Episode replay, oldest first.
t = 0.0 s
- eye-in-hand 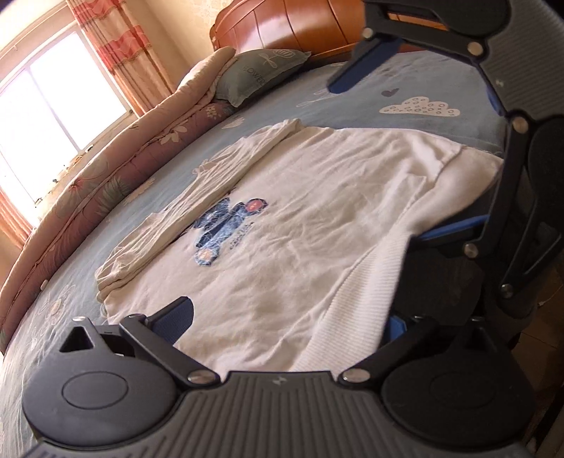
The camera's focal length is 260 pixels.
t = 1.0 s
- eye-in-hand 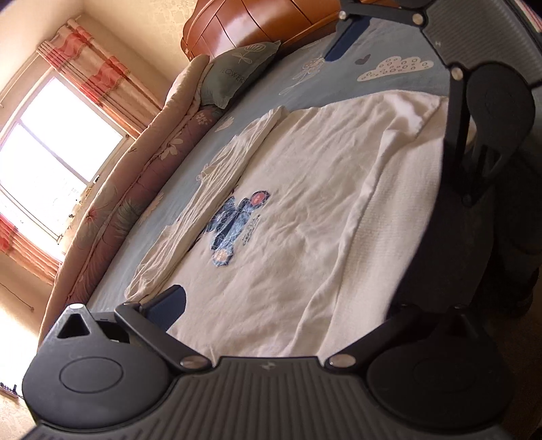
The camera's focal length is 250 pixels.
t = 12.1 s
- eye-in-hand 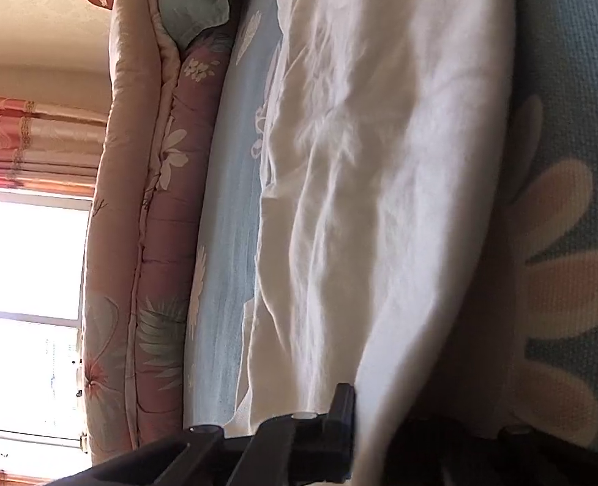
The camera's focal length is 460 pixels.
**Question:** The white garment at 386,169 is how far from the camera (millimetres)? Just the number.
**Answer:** 159

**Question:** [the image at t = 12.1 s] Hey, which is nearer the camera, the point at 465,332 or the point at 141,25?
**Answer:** point at 465,332

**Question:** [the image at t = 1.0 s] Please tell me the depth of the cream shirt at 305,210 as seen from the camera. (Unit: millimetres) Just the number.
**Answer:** 228

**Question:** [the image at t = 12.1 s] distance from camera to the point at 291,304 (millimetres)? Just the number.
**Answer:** 225

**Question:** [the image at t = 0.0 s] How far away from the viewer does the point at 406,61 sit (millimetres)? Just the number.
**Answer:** 519

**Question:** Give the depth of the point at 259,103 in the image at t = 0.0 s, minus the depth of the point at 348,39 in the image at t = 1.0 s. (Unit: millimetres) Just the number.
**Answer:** 745

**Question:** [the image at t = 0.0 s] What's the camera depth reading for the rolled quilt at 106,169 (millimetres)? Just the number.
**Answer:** 840

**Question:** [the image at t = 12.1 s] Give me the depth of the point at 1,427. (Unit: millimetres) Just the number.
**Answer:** 2099

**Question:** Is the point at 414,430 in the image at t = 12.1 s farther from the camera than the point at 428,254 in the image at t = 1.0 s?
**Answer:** no

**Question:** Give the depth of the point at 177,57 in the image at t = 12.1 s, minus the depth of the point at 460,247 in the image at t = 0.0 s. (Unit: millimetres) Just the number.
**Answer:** 786

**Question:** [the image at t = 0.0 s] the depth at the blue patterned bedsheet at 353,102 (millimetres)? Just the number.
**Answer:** 436

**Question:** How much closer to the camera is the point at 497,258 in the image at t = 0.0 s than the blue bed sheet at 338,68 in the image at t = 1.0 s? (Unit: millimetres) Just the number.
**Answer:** 332

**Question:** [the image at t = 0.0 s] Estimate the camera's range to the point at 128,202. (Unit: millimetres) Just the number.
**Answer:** 776

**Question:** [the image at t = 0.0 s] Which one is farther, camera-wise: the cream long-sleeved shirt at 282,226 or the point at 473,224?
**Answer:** cream long-sleeved shirt at 282,226

